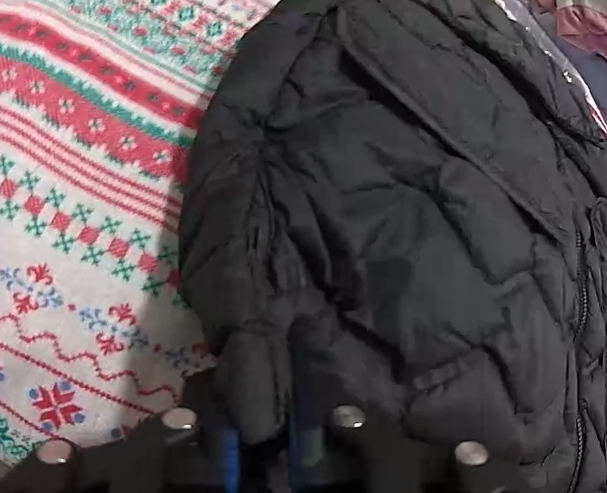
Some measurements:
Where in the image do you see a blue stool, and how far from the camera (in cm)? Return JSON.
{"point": null, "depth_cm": null}
I want to know how far the point at (332, 75) is from the camera. I need it in cm. Return JSON.
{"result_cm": 15.8}
